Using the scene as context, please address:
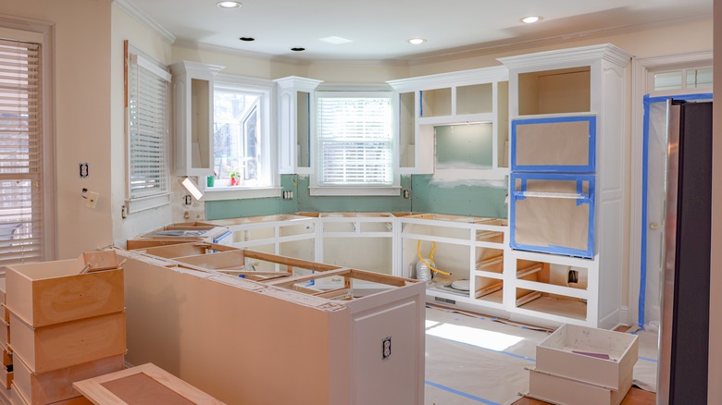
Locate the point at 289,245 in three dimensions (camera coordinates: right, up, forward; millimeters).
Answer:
(-759, -455, 5785)

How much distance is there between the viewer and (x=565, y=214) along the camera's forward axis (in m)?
4.56

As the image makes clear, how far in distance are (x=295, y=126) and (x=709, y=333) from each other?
504 centimetres

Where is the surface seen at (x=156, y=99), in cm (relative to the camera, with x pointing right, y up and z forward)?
(-175, 88, 469)

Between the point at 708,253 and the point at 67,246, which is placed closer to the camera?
the point at 708,253

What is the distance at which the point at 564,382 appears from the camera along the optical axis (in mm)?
2914

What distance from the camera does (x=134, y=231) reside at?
165 inches

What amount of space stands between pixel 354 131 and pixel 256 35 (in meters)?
1.62

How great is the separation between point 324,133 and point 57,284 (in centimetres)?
400

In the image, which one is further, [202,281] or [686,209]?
[202,281]

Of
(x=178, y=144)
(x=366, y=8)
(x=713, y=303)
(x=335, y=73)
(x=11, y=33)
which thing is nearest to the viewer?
(x=713, y=303)

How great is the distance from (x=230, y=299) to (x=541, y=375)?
5.67 ft

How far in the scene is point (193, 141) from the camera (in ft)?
16.5

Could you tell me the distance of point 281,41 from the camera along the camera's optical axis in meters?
5.21

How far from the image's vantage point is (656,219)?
4758 mm

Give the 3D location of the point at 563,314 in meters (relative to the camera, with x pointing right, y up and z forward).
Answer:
(1.77, -0.98, 4.79)

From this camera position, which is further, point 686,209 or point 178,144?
point 178,144

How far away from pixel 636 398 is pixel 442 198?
3248 millimetres

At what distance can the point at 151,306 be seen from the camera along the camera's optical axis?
3.01 meters

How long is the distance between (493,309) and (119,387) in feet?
12.0

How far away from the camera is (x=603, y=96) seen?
442 cm

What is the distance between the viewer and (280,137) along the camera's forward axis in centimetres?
596

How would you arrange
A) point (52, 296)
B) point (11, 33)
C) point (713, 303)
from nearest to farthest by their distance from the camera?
1. point (713, 303)
2. point (52, 296)
3. point (11, 33)
